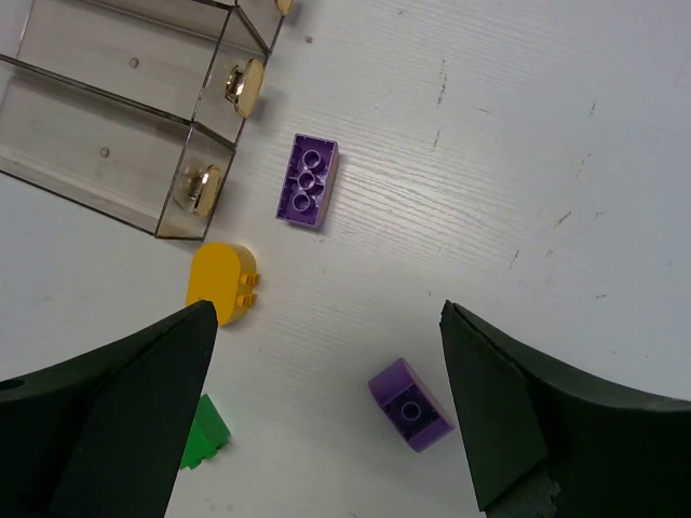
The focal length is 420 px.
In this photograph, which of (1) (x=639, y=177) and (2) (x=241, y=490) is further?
(2) (x=241, y=490)

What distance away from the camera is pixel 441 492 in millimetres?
312

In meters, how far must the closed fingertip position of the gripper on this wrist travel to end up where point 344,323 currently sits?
0.176

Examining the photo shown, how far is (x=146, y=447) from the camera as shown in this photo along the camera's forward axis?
9.9 centimetres

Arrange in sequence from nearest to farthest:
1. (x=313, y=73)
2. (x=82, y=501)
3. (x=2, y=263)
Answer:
(x=82, y=501) → (x=313, y=73) → (x=2, y=263)

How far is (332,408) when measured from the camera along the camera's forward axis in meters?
0.325

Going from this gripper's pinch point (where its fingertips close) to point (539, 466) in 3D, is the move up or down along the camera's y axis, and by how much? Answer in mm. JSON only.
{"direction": "down", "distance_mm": 20}

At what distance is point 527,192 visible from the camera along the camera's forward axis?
0.989ft

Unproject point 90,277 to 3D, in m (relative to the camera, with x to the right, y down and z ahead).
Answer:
(-0.219, 0.011, 0.358)

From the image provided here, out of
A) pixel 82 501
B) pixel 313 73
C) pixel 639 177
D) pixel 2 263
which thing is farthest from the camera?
pixel 2 263

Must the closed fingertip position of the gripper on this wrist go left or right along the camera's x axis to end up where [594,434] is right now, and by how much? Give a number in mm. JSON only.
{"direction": "right", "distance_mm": 42}

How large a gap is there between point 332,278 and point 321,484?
0.524 ft

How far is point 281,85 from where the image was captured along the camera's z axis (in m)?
0.330

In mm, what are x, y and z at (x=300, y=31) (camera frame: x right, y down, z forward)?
(-35, -182, 328)

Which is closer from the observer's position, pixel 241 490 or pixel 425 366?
pixel 425 366

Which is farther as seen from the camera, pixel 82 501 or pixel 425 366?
pixel 425 366

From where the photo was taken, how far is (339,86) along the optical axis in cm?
32.3

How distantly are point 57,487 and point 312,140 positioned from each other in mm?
268

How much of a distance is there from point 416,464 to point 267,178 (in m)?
0.246

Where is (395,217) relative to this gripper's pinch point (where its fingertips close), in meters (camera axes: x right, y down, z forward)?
(0.044, -0.052, 0.167)

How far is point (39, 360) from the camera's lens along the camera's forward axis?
1.204ft

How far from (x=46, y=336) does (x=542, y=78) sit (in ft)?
1.483

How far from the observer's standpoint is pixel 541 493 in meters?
0.076

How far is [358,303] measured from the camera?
12.65 inches

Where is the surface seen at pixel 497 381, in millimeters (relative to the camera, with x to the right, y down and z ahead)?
(35, 27, 97)

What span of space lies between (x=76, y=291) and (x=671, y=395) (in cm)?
46.6

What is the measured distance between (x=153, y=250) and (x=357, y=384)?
0.652 feet
